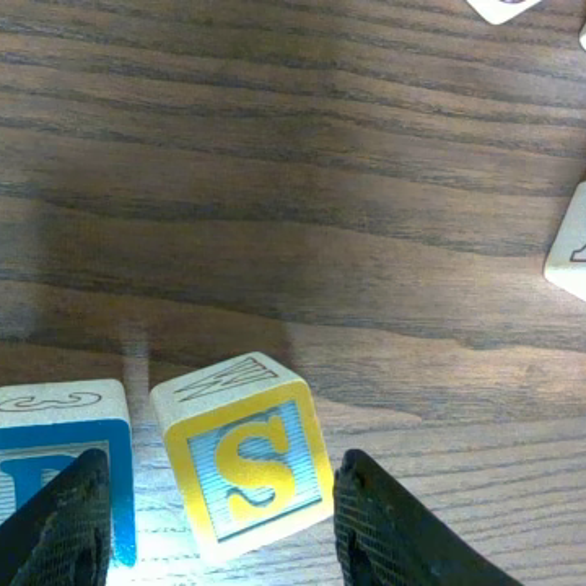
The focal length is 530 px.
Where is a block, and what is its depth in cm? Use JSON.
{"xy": [236, 417], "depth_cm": 10.0}
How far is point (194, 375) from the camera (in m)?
0.125
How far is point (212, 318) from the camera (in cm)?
12.8
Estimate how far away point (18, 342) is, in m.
0.119
